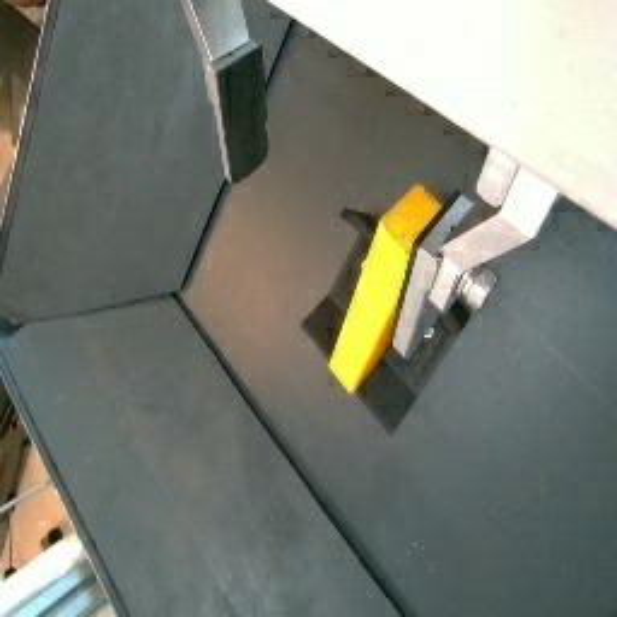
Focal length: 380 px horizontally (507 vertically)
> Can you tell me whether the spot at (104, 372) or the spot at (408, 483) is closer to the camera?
spot at (408, 483)
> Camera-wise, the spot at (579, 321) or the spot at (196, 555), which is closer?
spot at (579, 321)
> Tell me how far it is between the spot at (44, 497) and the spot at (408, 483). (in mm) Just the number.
2364
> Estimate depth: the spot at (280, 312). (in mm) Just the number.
441
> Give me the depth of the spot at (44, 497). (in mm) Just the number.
2061
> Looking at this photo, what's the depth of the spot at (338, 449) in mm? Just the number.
419
